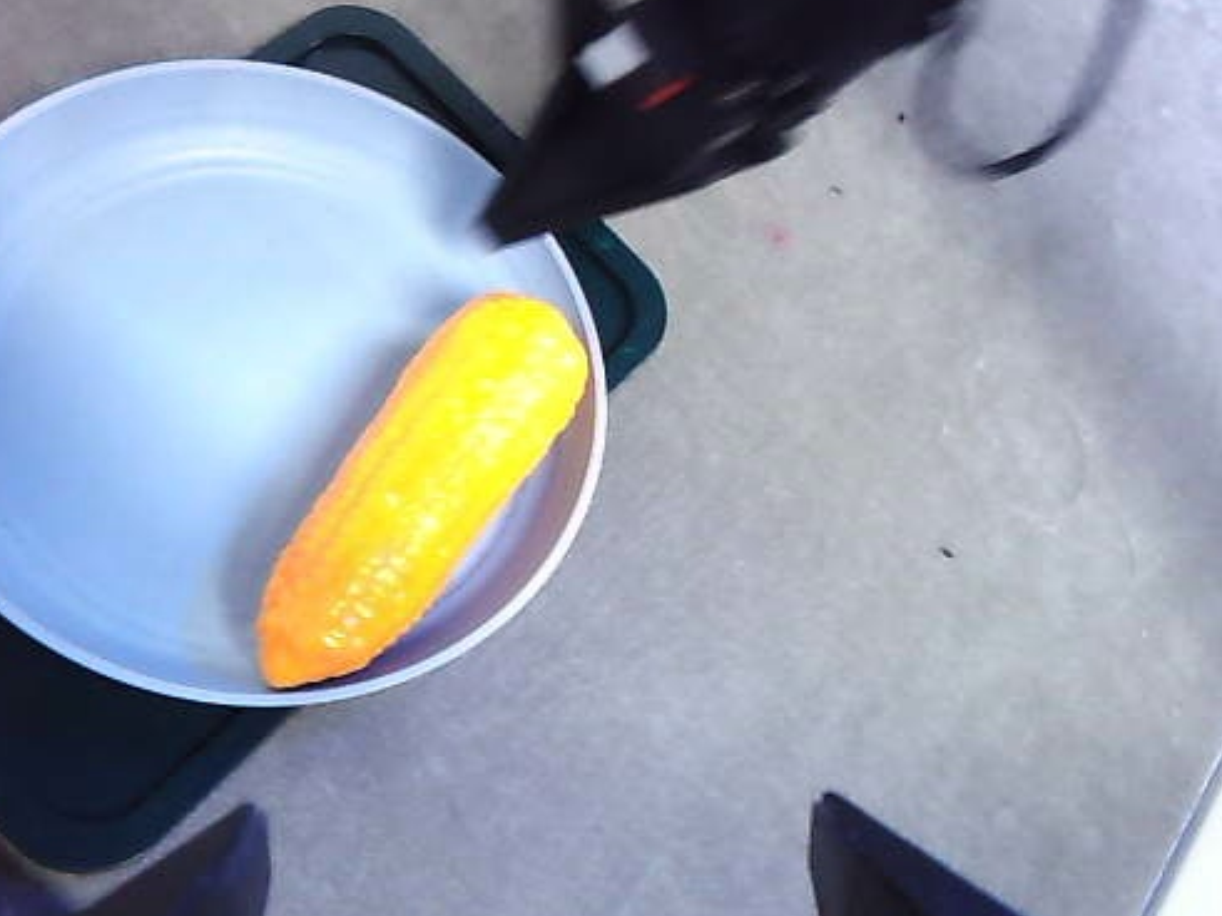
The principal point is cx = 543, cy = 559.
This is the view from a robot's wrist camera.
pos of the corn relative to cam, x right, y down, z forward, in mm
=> (-33, -20, 310)
